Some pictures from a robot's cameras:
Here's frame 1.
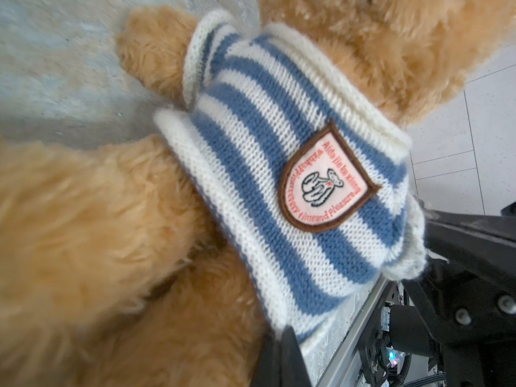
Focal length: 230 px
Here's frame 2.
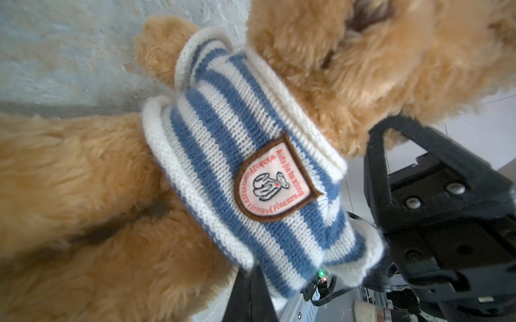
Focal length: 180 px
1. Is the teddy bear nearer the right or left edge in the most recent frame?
left
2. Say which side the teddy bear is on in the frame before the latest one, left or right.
left
